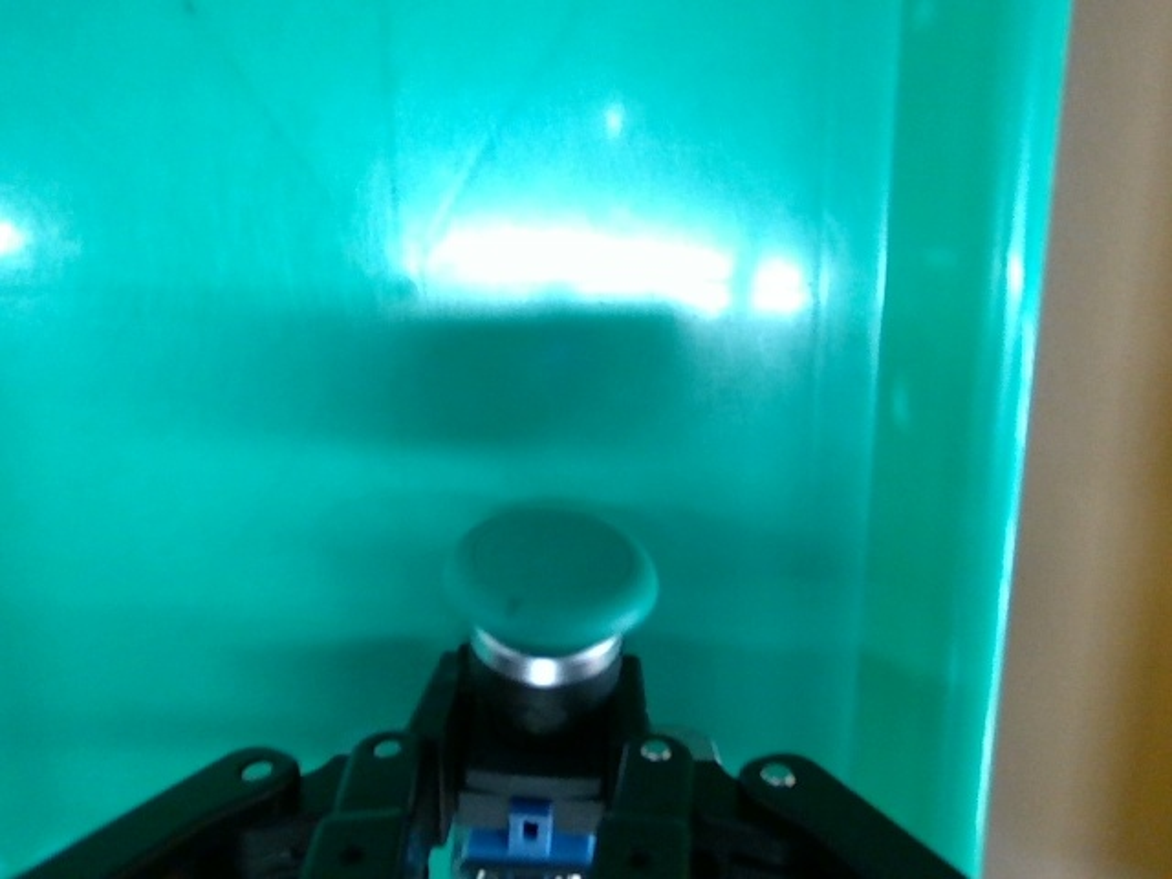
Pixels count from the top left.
Let's figure out how wide the green button is.
3.9 centimeters

Camera distance of the green button?
13.1 centimeters

